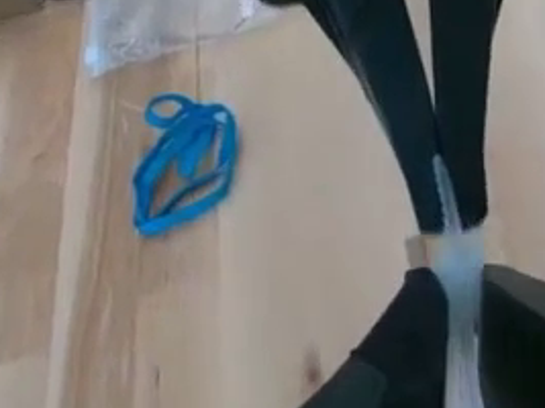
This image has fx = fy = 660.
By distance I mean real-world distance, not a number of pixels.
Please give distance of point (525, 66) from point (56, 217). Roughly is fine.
10 in or so.
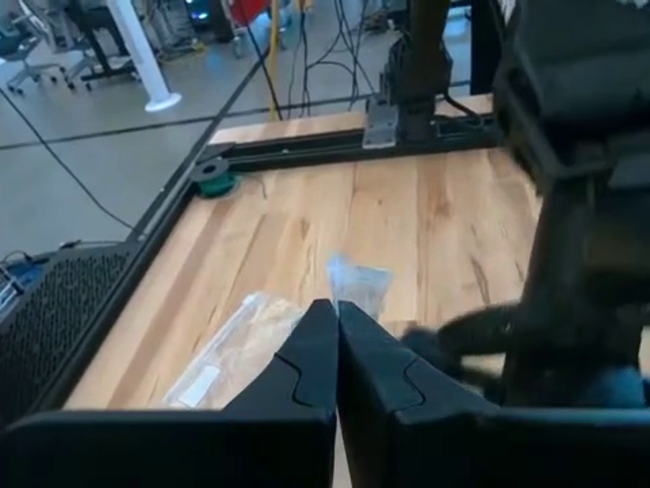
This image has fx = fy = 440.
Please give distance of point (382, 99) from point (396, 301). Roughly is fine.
18 in or so.
